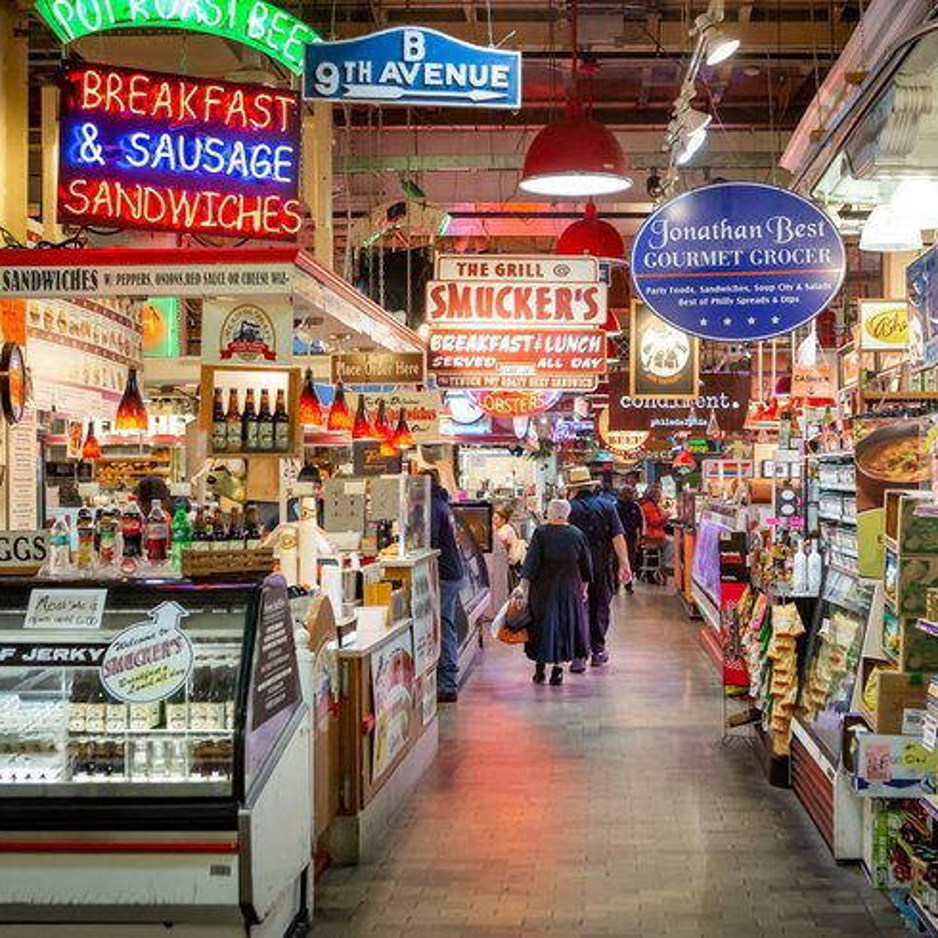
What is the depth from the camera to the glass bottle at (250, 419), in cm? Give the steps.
Edges: (249, 388), (249, 451)
Physical span parallel to the image plane: about 31.9 cm
Apparent span = 451 - 388 = 63 px
Focal length: about 1290 px
Distance from the camera = focal length * physical span / apparent span = 1290 * 31.9 / 63 = 653.2 cm
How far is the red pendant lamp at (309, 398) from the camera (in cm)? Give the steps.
Edges: (308, 370), (311, 427)
Physical span parallel to the image plane: about 36.7 cm
Apparent span = sqrt((311 - 308)^2 + (427 - 370)^2) = 57 px
Distance from the camera = focal length * physical span / apparent span = 1290 * 36.7 / 57 = 830.6 cm
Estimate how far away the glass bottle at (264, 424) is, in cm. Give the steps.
Edges: (265, 388), (265, 452)
Physical span parallel to the image plane: about 32.5 cm
Apparent span = 452 - 388 = 64 px
Distance from the camera = focal length * physical span / apparent span = 1290 * 32.5 / 64 = 655.1 cm
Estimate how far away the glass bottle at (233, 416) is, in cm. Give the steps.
Edges: (233, 387), (234, 452)
Physical span parallel to the image plane: about 32.7 cm
Apparent span = sqrt((234 - 233)^2 + (452 - 387)^2) = 65 px
Distance from the camera = focal length * physical span / apparent span = 1290 * 32.7 / 65 = 649.0 cm
